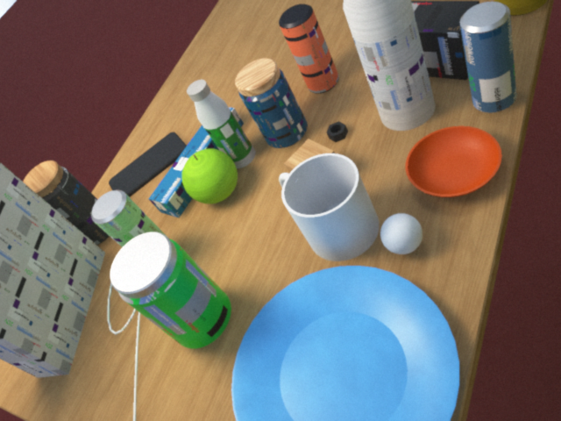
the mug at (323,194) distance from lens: 27 in.
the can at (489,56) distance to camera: 24 in.
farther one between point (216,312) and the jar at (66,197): The jar at (66,197).
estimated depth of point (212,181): 29 in.
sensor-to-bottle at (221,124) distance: 29 in.
